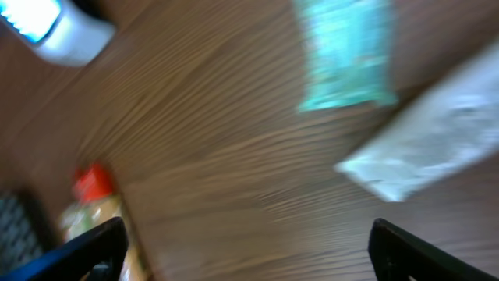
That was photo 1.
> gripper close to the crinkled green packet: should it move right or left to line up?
right
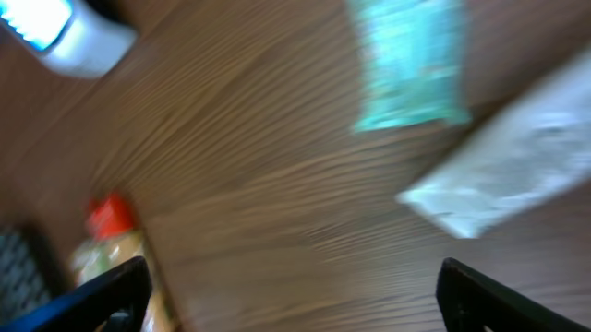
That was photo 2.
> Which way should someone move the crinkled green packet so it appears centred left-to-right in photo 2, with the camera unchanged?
left
